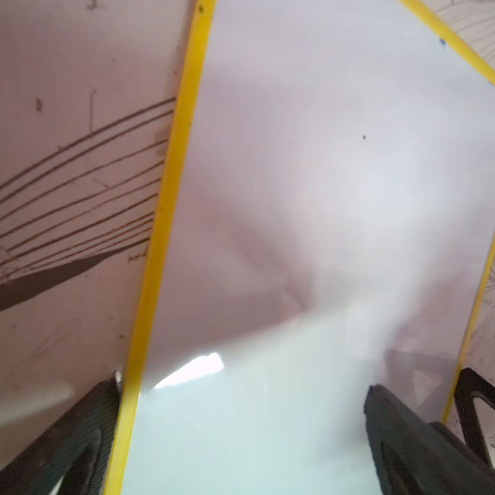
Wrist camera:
- fingertips → the whiteboard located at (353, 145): 4.0 inches.
